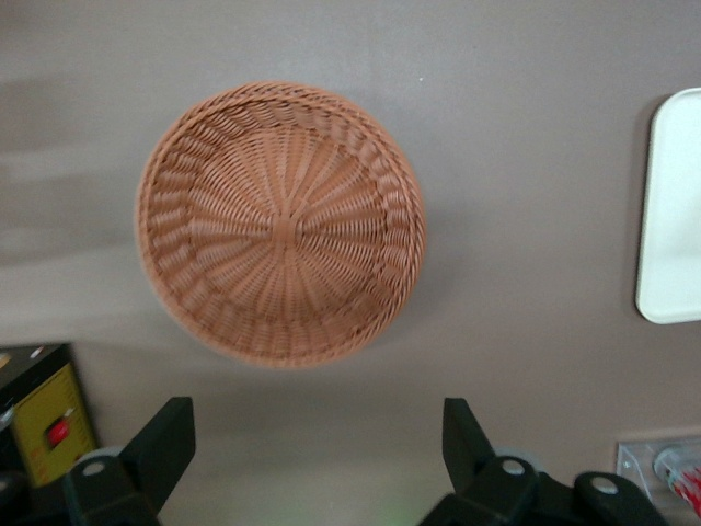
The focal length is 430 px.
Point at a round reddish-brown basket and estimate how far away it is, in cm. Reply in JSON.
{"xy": [280, 224], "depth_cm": 46.9}
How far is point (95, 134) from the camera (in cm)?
45.2
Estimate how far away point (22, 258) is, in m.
0.489
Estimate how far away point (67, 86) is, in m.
0.438
